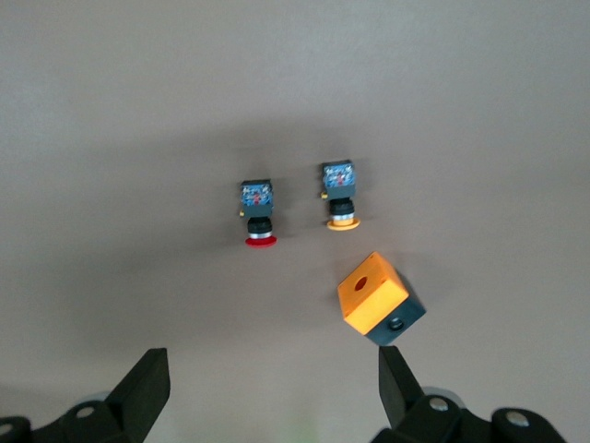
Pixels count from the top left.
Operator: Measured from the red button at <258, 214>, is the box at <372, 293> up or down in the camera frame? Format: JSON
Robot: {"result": "down"}
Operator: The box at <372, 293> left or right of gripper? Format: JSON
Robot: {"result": "right"}
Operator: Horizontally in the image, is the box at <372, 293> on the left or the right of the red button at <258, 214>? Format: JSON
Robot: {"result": "right"}
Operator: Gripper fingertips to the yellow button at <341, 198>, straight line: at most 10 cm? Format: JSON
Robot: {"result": false}
